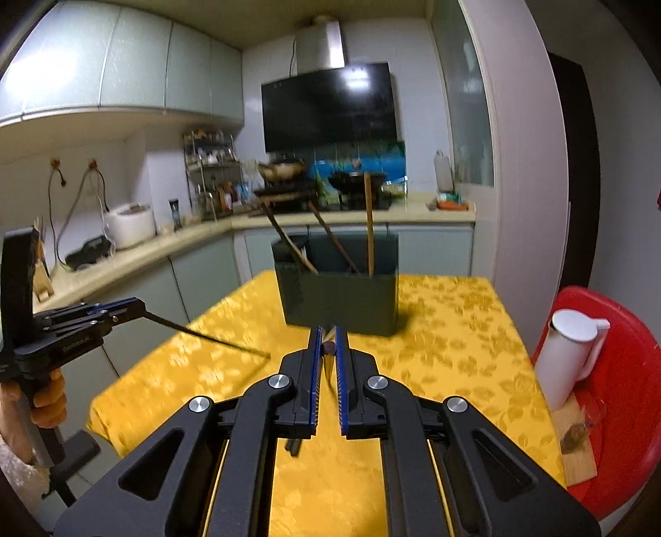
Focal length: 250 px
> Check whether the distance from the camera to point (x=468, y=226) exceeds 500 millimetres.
yes
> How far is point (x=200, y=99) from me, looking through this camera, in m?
1.131 metres.
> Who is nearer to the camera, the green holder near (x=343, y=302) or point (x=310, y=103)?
Pretty sure it's the green holder near (x=343, y=302).
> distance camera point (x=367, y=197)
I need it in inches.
Close to 11.6 inches.
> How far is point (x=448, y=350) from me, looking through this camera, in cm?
About 35.7 centimetres.
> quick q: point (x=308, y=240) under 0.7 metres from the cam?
yes
